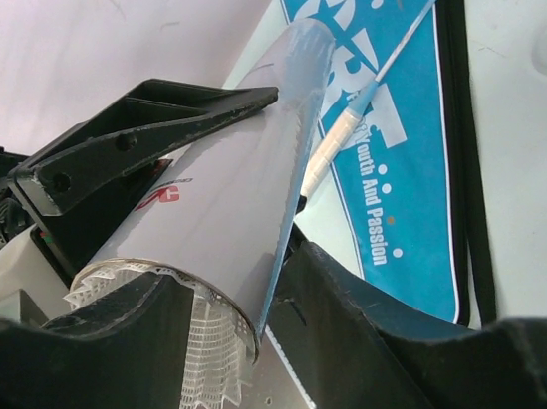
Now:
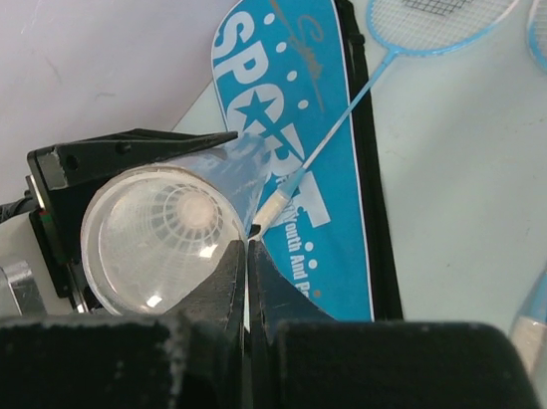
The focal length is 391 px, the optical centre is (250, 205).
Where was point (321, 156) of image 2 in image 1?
[397, 64]
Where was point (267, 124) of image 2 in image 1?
[336, 33]
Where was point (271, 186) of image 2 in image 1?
[341, 104]
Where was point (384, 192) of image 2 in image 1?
[473, 101]
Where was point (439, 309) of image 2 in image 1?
[536, 238]
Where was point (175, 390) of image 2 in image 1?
on the gripper
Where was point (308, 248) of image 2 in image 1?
[381, 171]
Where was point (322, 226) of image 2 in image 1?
[397, 146]
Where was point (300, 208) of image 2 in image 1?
[373, 127]
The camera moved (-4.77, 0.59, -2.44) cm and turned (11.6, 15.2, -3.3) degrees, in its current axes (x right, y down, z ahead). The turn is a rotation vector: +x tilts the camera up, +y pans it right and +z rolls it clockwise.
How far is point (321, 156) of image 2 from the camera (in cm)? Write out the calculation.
Match in image 1: (397, 64)
Lens distortion: small
Corrected for the turn = (397, 64) rotated by (-11.6, -15.2, 3.3) degrees = (288, 159)
Shift in x = 288 - 321 = -33 px
Pixels from centre = 288 - 250 = 38 px
Depth = (focal length × move right - pixels from centre × move ahead) / shift = (391 × (-4.77) - 38 × (-2.44)) / (-33) = (-1865.07 - (-92.72)) / (-33) = -1772.35 / (-33) = 53.7 cm
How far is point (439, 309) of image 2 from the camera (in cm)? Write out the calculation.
Match in image 1: (536, 238)
Lens distortion: small
Corrected for the turn = (536, 238) rotated by (-11.6, -15.2, 3.3) degrees = (403, 322)
Shift in x = 403 - 439 = -36 px
Pixels from centre = 403 - 250 = 153 px
Depth = (focal length × move right - pixels from centre × move ahead) / shift = (391 × (-4.77) - 153 × (-2.44)) / (-36) = (-1865.07 - (-373.32)) / (-36) = -1491.75 / (-36) = 41.4 cm
